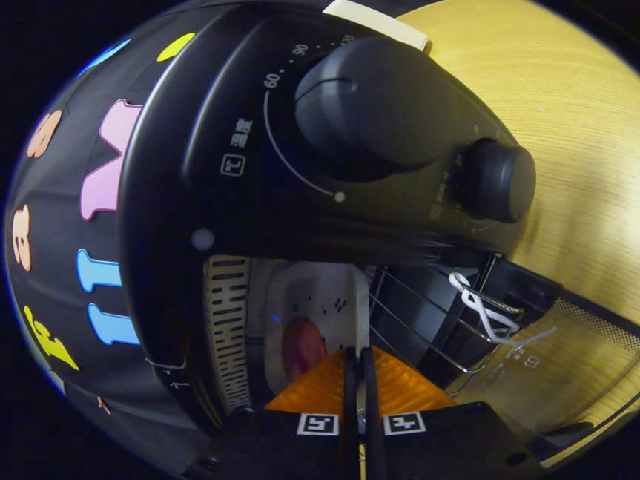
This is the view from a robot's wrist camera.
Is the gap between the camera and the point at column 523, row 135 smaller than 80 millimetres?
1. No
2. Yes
1
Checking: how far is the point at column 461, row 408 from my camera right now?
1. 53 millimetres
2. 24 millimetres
1
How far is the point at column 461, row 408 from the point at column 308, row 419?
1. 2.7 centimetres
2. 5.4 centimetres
2
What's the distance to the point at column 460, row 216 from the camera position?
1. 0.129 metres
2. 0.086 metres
2
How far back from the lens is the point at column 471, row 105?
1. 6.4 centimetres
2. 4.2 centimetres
1
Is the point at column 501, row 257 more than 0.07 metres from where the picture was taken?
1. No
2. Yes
2
